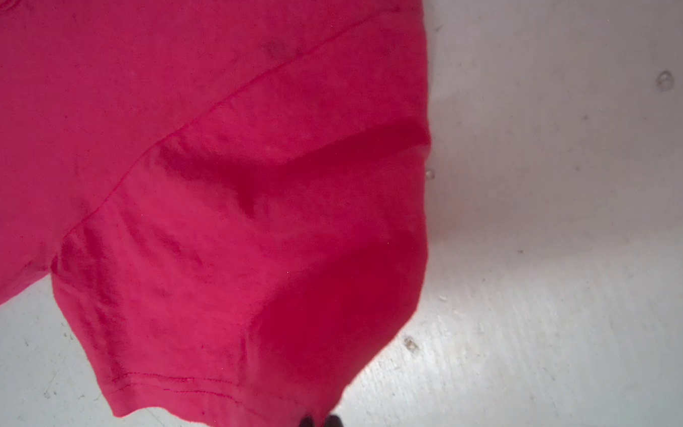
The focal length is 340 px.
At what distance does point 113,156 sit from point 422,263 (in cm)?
16.0

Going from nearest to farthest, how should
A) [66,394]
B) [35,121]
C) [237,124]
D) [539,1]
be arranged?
[539,1] → [237,124] → [35,121] → [66,394]

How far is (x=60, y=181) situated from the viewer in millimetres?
180

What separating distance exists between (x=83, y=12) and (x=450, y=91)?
17.8 centimetres

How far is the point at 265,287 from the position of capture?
15.6 cm

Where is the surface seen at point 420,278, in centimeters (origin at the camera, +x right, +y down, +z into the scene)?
(3.2, 2.6, 14.3)

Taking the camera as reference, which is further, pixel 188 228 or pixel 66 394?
pixel 66 394

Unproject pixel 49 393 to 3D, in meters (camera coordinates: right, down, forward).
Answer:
(-0.198, 0.114, 0.209)

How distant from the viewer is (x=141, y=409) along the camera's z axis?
0.608 feet

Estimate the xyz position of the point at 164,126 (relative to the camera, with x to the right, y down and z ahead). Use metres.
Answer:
(-0.085, -0.039, 0.160)

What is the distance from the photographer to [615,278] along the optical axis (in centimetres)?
13.2

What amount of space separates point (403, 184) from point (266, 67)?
0.074 m

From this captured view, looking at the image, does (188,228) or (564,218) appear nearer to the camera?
(564,218)

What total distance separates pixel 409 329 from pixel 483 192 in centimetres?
6.3

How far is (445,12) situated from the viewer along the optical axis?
0.134m

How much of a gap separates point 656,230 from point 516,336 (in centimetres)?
5.9

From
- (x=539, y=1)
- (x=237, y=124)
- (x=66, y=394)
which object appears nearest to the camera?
(x=539, y=1)

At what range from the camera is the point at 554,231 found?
0.134m

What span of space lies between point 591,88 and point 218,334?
0.598 feet

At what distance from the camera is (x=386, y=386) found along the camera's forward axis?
156mm

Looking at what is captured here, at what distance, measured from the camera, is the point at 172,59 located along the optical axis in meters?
0.158

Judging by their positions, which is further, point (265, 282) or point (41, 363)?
point (41, 363)

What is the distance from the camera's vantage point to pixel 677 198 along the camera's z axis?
12.5 cm
